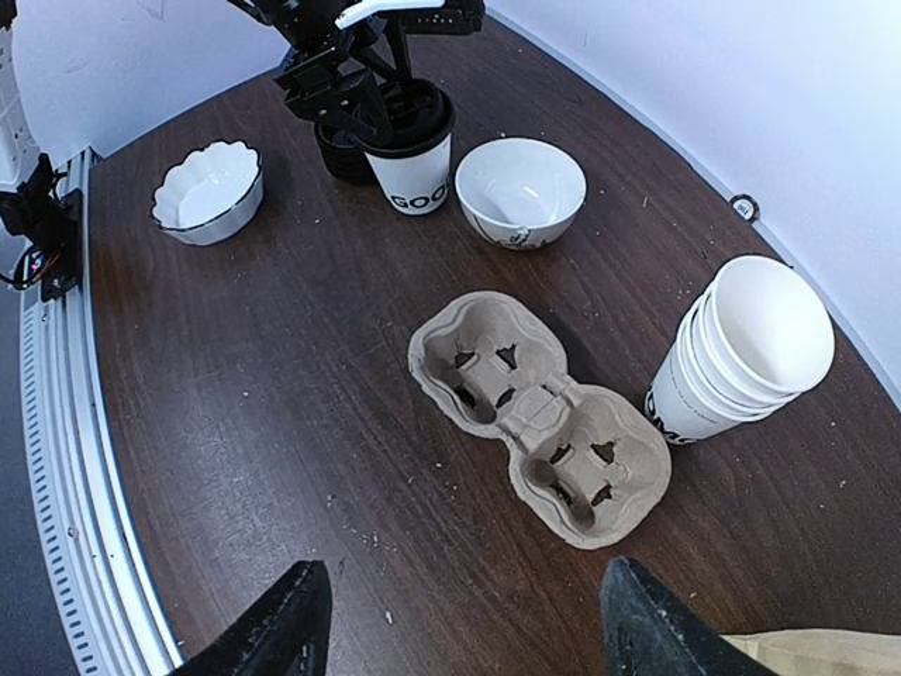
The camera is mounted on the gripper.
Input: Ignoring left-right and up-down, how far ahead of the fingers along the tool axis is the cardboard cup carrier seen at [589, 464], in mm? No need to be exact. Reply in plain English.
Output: 222mm in the pointing direction.
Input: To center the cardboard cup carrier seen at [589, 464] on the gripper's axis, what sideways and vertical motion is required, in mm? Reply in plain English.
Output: It's 100mm to the right and 148mm down.
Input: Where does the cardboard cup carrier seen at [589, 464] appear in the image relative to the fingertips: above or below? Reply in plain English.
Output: The cardboard cup carrier seen at [589, 464] appears above the fingertips in the image.
